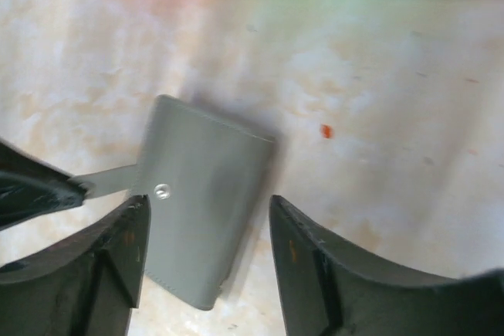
- I need the approach-axis distance from the fingertips to the grey card holder located at (205, 155). I need it in cm.
= 3.9
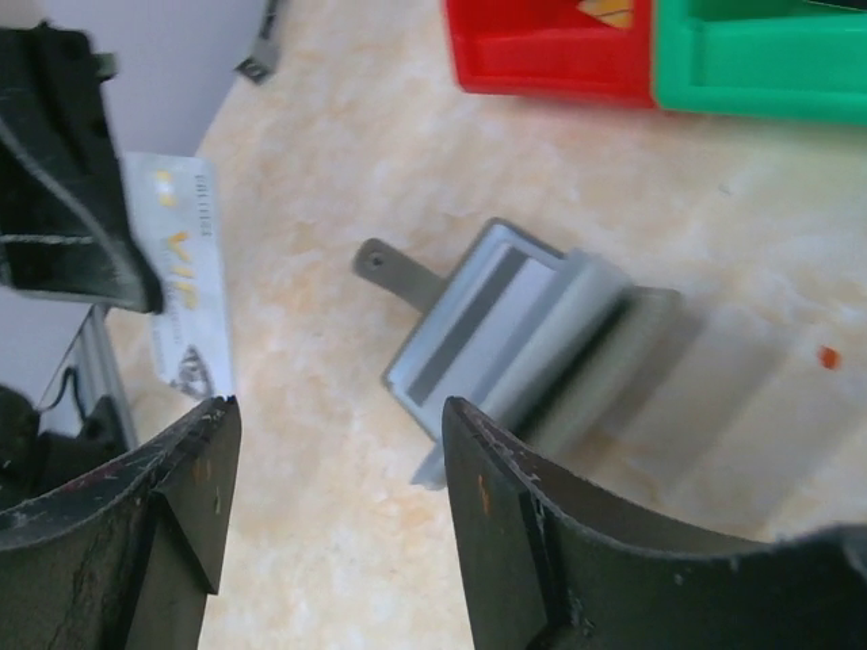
- I need the approach-axis distance from the fingertips to the red plastic bin located at (533, 48). I need it in cm.
= 18.3
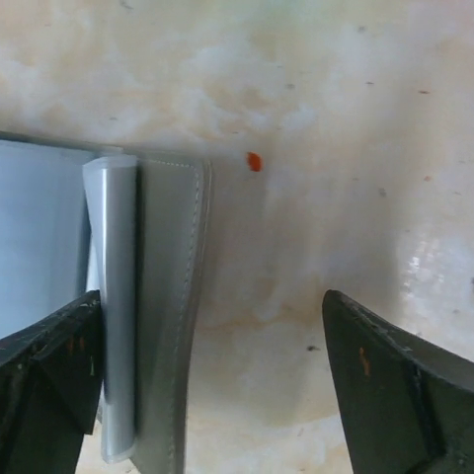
- I need the approach-axis distance from the fingertips to the grey card holder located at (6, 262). I need it in cm.
= 1.0
